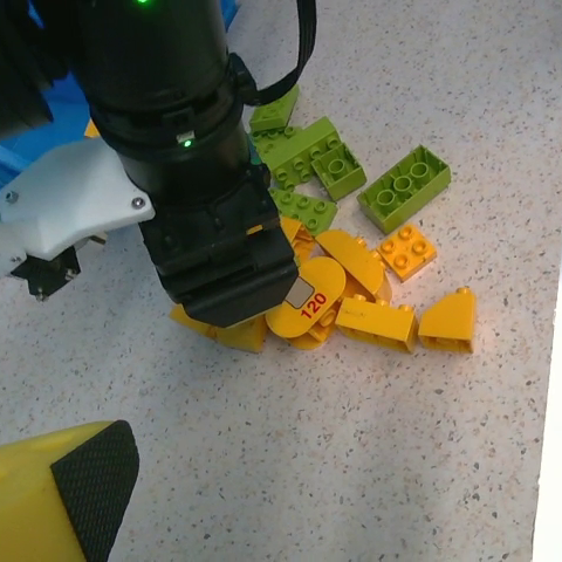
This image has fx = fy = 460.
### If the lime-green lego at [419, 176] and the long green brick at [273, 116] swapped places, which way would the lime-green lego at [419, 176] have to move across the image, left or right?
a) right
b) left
b)

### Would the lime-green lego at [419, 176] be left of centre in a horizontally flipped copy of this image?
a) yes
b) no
a)

